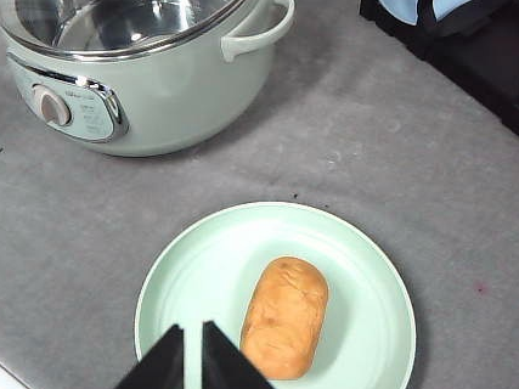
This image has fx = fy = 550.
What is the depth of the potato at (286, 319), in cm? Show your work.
Actual size ≈ 5.0 cm
Endpoints: (248, 308), (320, 329)
Size in pixels = √((320 - 248)² + (329 - 308)²) = 75 px
Depth = focal length × actual size / size in pixels = 550 × 5.0 / 75 = 36.7 cm
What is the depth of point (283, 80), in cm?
55.4
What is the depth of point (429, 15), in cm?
52.3
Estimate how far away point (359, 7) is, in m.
0.596
